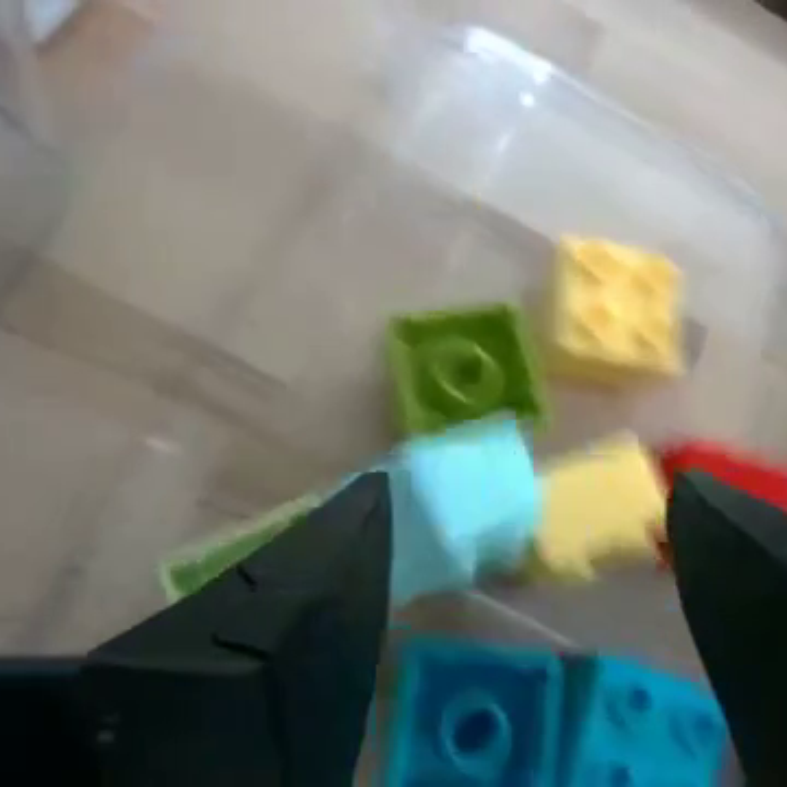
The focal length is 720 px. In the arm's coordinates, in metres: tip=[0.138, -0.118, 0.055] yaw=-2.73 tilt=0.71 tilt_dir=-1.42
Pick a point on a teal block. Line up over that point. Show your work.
Teal block: pixel (464, 484)
Where the gripper would land: (488, 542)
Gap right in the image ≈ -0.005 m
Gap up in the image ≈ 0.012 m
Image right, in the arm's axes = (cos(yaw), sin(yaw)) = (cos(-2.73), sin(-2.73)) = (-0.916, -0.400)
Image up, in the arm's axes = (-sin(yaw), cos(yaw)) = (0.400, -0.916)
Move = gap right × image right + gap up × image up = -0.005 × (-0.916, -0.400) + 0.012 × (0.400, -0.916) = (0.009, -0.009) m
New position = tip + move = (0.138, -0.118) + (0.009, -0.009) = (0.147, -0.127) m
Distance to move = √(0.009² + (-0.009)²) = 0.013 m
Already lined up (within 0.02 m)? 0.013 < 0.02, so yes
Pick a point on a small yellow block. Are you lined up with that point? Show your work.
Small yellow block: pixel (604, 492)
Where the gripper would land: (488, 542)
Gap right in the image ≈ 0.030 m
Gap up in the image ≈ 0.013 m
Image right, in the arm's axes = (cos(yaw), sin(yaw)) = (cos(-2.73), sin(-2.73)) = (-0.916, -0.400)
Image up, in the arm's axes = (-sin(yaw), cos(yaw)) = (0.400, -0.916)
Move = gap right × image right + gap up × image up = 0.030 × (-0.916, -0.400) + 0.013 × (0.400, -0.916) = (-0.022, -0.024) m
New position = tip + move = (0.138, -0.118) + (-0.022, -0.024) = (0.116, -0.142) m
Distance to move = √((-0.022)² + (-0.024)²) = 0.033 m
Lined up (within 0.02 m)? 0.033 ≥ 0.02, so no
